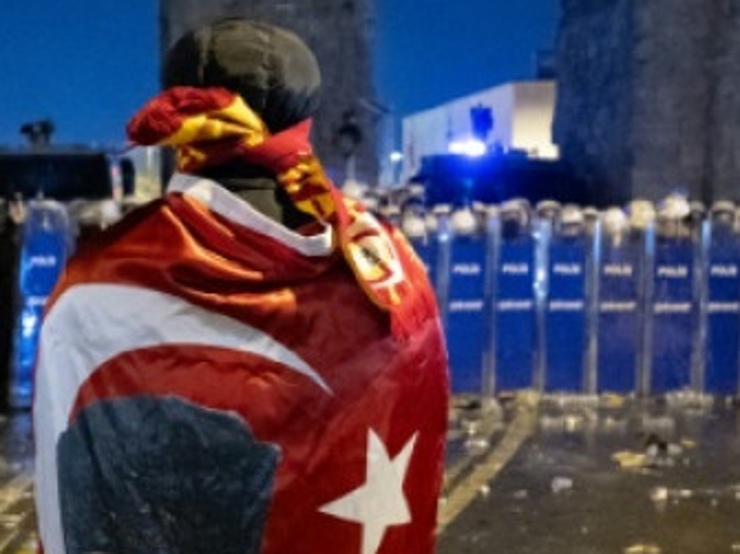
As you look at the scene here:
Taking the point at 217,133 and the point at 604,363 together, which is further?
the point at 604,363

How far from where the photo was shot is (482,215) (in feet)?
45.3

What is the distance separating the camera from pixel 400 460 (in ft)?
7.34

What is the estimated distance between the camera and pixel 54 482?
2092 millimetres

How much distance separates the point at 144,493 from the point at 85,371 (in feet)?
0.70

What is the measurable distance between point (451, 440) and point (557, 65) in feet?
47.2

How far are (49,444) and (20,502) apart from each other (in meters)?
6.47

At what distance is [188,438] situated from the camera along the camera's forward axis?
2.05 metres

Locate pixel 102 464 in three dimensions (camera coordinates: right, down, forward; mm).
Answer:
(-408, 289, 2052)

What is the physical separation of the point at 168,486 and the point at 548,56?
6914 centimetres

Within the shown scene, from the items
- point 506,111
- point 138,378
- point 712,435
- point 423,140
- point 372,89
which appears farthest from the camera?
point 423,140

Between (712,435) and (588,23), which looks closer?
(712,435)

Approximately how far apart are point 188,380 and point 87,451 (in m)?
0.20

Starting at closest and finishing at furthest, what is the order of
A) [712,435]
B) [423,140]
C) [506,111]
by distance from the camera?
1. [712,435]
2. [506,111]
3. [423,140]

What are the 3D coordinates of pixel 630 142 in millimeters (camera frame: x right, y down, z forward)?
(3674, -1920, 21059)

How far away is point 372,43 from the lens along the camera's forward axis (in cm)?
2043

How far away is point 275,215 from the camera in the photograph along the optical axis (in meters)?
2.19

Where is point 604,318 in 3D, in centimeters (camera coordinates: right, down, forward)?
(220, 43, 1380)

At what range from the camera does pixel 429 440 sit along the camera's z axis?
232cm

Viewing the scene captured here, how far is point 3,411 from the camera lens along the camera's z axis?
40.7 ft

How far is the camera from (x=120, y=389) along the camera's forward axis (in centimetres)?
206

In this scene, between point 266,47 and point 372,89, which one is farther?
point 372,89

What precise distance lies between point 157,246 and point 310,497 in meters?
0.46
